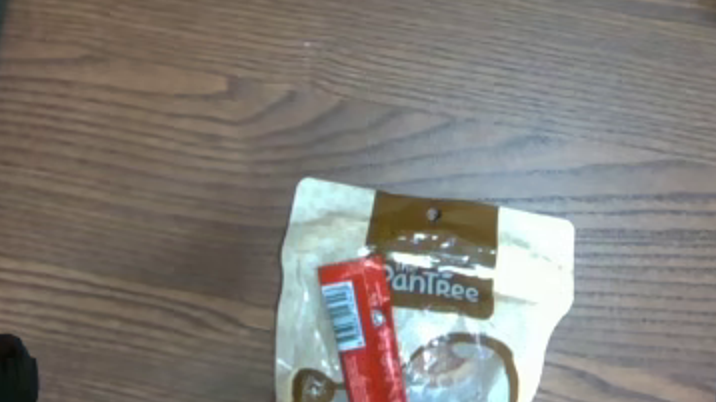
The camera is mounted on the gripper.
Input: Would shoving the beige snack bag at [479, 259] leftward bring it closer to the middle of the picture?
[A] yes
[B] no
Output: [A] yes
Input: If this photo were rotated a quarter turn anticlockwise, which part would the beige snack bag at [479, 259] end up in, bottom or top?
[A] bottom
[B] top
Output: [B] top
